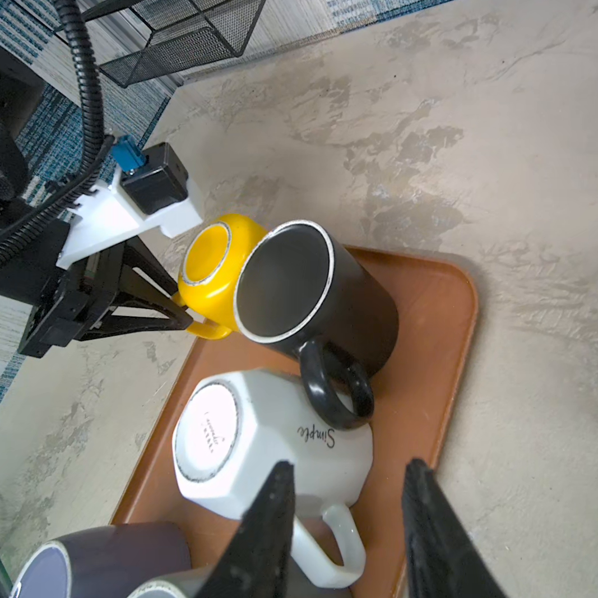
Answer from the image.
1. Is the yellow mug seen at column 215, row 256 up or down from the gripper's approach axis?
down
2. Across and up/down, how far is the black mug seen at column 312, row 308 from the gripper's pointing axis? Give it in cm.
left 1.9; down 2.8
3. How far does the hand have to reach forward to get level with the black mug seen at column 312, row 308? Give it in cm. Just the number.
12.1
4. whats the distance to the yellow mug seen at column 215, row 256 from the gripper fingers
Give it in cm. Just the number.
22.0
